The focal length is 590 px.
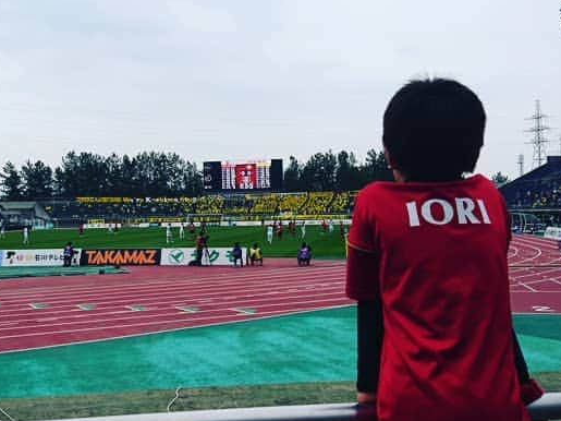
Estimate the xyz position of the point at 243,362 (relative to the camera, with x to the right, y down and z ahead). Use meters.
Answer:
(-0.79, 3.08, 12.08)

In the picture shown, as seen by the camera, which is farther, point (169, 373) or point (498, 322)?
point (169, 373)

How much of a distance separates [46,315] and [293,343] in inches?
313

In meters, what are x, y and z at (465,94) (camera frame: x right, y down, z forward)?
(0.57, -0.37, 2.00)

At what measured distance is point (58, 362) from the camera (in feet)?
38.9

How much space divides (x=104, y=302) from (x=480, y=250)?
19.3 metres

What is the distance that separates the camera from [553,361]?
41.4 feet

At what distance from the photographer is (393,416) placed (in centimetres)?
166

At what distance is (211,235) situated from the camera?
5396 cm

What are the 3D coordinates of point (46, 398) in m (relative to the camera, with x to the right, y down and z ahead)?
(-2.80, 2.25, 6.78)

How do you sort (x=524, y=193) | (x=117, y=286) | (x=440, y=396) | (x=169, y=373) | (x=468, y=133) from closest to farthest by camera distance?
(x=440, y=396) < (x=468, y=133) < (x=169, y=373) < (x=117, y=286) < (x=524, y=193)

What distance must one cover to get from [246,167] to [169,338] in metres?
53.2

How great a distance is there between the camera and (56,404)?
6383 mm

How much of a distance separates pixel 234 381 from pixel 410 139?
9535 mm

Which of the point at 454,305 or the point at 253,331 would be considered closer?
the point at 454,305

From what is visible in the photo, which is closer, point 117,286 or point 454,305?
point 454,305

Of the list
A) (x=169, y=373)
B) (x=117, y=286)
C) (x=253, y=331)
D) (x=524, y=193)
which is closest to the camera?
(x=169, y=373)

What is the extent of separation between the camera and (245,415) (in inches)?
62.9

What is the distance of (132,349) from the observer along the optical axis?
1314 cm

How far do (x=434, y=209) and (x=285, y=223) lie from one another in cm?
6951

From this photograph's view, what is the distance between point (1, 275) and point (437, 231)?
97.9 ft

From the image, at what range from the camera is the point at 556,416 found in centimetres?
183

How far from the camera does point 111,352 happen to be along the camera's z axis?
1279cm
